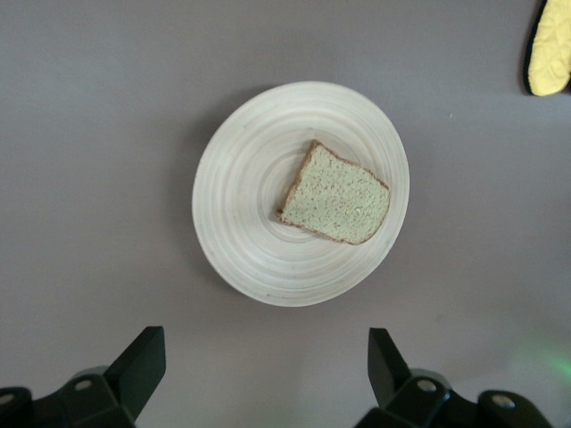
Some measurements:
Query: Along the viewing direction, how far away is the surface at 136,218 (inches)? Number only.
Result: 16.8
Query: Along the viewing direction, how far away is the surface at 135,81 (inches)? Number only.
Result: 15.0
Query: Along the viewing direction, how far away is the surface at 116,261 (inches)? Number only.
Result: 17.1
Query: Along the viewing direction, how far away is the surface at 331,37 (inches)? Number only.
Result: 17.3
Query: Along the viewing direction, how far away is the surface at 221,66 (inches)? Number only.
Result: 16.1
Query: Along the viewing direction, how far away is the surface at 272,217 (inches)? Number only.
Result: 18.7
